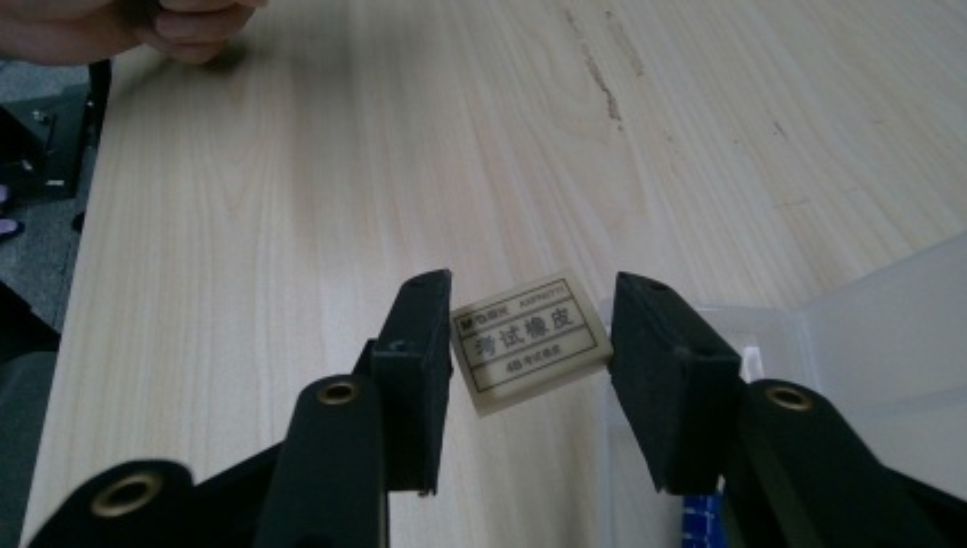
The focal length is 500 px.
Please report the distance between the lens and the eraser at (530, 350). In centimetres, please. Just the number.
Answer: 8.9
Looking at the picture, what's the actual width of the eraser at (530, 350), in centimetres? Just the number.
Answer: 1.8
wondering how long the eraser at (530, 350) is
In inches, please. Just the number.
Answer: 1.0
